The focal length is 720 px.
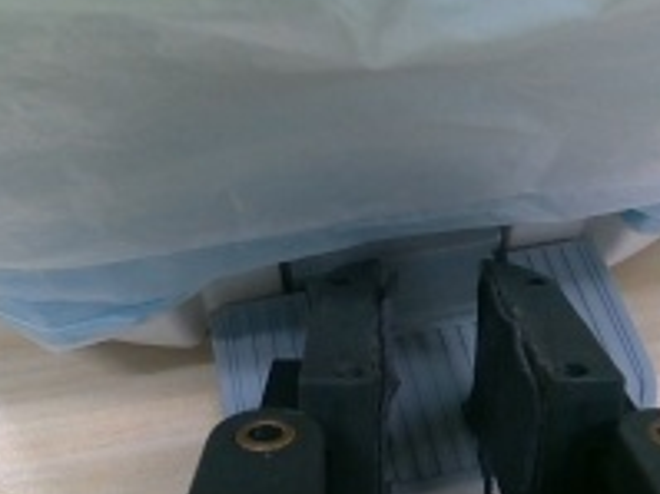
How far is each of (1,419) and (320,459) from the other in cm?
8.5

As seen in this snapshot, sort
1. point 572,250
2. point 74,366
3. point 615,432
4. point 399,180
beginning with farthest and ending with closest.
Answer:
1. point 74,366
2. point 572,250
3. point 399,180
4. point 615,432

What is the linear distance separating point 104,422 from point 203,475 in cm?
6.9

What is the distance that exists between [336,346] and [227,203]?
0.022 m

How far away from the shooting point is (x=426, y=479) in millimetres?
98

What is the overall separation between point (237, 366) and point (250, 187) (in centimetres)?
2.9

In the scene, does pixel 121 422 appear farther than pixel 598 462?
Yes

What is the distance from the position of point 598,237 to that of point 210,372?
0.070 meters

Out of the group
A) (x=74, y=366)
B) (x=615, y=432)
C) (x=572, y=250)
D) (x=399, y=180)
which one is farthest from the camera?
(x=74, y=366)

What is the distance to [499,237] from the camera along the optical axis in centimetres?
10.5

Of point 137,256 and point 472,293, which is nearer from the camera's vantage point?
point 137,256

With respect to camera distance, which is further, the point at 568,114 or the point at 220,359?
the point at 220,359

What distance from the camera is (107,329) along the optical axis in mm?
110

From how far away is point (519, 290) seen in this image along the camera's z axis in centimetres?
8.9

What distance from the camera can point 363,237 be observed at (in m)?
0.088

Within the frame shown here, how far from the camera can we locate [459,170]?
87 mm

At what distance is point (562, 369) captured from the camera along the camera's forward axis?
0.072m

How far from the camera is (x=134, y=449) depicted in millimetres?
121

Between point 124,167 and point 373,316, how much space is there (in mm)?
32

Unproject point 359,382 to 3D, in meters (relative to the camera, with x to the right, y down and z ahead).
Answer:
(0.003, 0.014, 0.072)

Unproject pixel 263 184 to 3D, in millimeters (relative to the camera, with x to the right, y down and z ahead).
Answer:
(-8, -7, 85)

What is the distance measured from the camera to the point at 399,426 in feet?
0.331

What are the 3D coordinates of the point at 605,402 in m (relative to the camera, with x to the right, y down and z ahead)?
(0.028, 0.016, 0.071)
